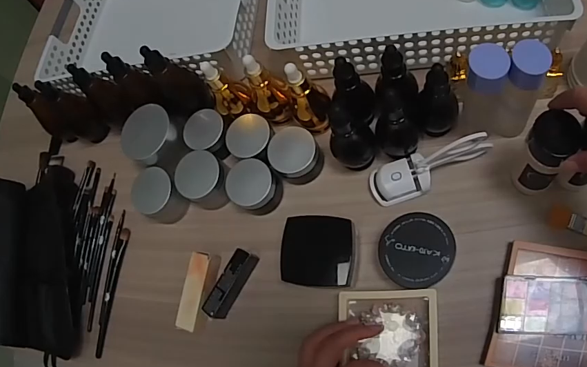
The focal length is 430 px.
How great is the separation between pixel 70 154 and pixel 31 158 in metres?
0.069

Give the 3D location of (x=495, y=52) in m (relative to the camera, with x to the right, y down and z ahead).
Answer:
(0.157, -0.100, 0.293)

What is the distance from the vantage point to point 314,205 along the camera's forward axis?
0.435m

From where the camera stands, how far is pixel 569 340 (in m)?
0.311

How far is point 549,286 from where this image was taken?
12.82 inches

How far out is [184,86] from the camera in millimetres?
465

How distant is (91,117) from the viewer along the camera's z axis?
0.515 m

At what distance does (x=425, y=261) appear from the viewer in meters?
0.364

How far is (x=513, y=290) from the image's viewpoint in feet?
1.089

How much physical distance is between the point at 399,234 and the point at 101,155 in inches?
16.01

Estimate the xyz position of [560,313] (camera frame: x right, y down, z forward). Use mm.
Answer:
(232, 128, 317)

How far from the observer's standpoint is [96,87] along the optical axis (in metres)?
0.461

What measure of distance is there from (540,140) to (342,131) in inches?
6.68

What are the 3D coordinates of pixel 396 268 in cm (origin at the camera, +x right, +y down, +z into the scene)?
(9.0, 7.8, 37.0)

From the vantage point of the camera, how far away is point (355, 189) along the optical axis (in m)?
0.428
